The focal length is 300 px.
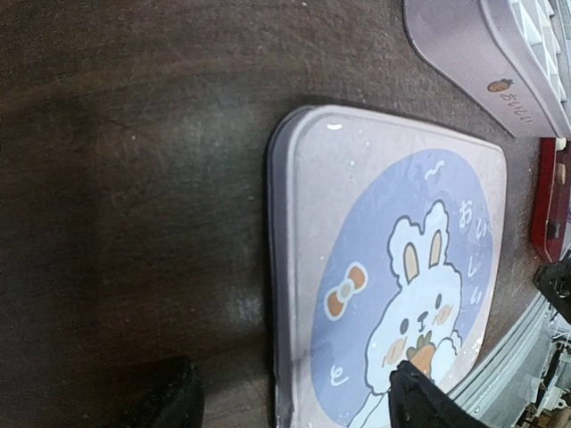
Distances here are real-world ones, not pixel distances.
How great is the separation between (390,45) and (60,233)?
152 mm

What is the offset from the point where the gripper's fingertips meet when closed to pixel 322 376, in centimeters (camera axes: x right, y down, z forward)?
(1.1, 1.1, 2.1)

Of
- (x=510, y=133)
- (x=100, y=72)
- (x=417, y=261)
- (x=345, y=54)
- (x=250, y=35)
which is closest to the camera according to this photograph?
(x=100, y=72)

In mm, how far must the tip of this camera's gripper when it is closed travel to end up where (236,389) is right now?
28

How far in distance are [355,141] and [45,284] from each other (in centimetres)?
11.3

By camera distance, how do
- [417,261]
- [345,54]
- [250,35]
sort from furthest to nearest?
[417,261]
[345,54]
[250,35]

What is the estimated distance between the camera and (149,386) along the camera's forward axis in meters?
0.086

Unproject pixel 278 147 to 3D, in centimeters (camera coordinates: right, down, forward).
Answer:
(-0.5, -2.4, 9.3)

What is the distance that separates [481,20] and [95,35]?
0.484 ft

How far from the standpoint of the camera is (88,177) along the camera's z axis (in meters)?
0.071

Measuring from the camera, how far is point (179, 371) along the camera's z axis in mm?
82

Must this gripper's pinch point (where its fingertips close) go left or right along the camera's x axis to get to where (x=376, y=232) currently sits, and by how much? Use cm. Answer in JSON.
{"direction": "right", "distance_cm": 3.2}

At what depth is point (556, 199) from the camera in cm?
32.9

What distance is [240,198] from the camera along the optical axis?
0.095 m

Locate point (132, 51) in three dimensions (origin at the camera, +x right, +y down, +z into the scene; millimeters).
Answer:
(-48, -51, 70)

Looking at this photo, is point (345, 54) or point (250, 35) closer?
point (250, 35)

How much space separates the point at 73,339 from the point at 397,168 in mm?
136

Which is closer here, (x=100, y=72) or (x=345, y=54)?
(x=100, y=72)

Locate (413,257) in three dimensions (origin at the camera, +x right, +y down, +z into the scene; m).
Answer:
(0.058, 0.016, 0.137)

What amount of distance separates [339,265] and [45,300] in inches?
3.99

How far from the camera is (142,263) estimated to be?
8.2 centimetres

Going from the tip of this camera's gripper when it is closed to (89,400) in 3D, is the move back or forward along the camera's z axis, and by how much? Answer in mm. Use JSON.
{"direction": "back", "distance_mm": 18}

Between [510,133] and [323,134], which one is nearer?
[323,134]

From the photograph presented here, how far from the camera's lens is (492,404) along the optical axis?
31.5cm

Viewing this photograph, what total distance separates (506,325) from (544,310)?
0.252 metres

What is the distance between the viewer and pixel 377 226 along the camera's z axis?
0.391 feet

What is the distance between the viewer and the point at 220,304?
0.317 ft
